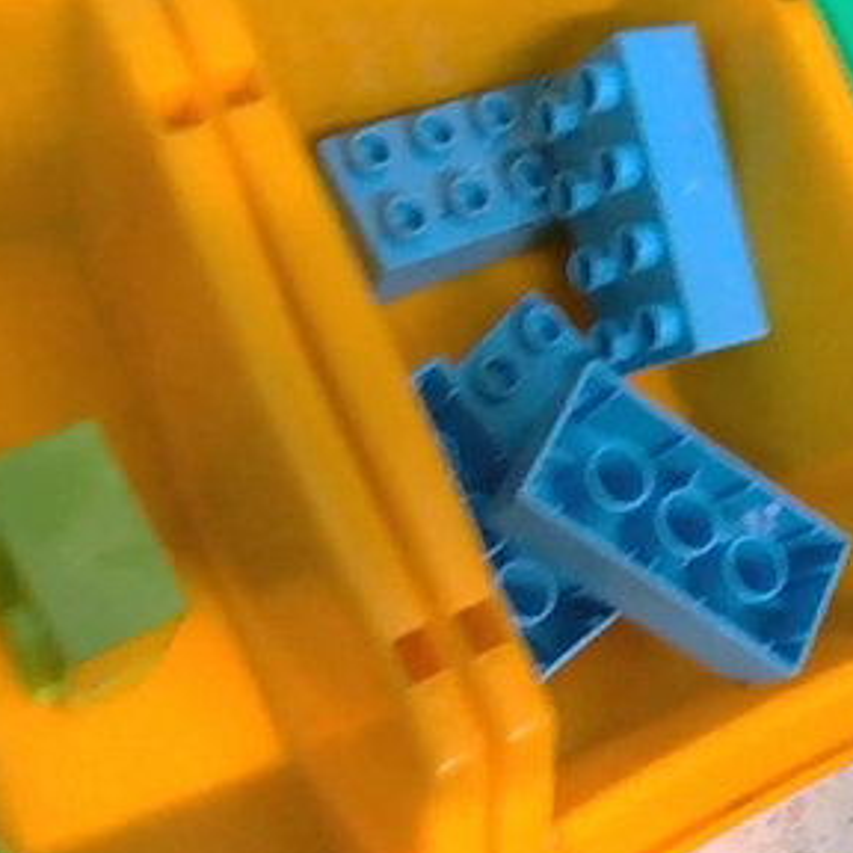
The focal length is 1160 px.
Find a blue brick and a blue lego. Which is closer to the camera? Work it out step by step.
Blue brick: at (442, 182), depth ≈ 24.6 cm
Blue lego: at (626, 502), depth ≈ 21.6 cm
Compare the depths: 21.6 < 24.6
Closer: blue lego
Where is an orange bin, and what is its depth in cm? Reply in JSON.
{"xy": [330, 4], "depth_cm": 20.4}
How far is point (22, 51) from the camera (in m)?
0.18
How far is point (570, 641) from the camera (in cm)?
23.0
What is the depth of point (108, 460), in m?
0.17
